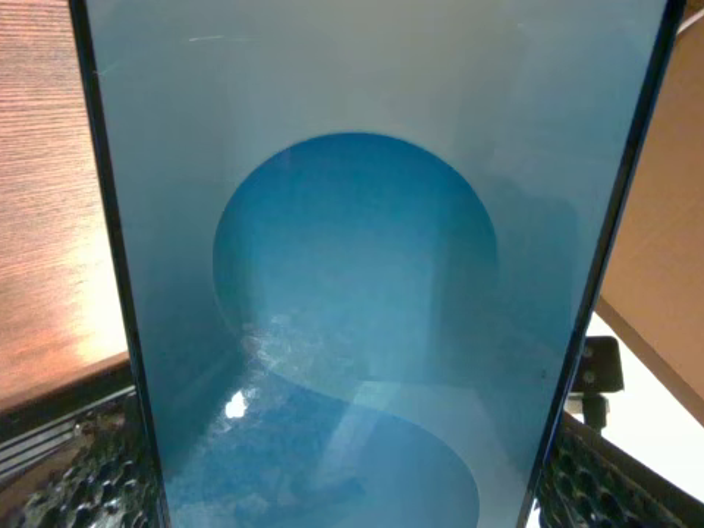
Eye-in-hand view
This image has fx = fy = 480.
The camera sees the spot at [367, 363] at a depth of 8.2 cm.
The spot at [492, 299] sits 7.7 cm from the camera.
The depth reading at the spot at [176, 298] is 7.6 cm.
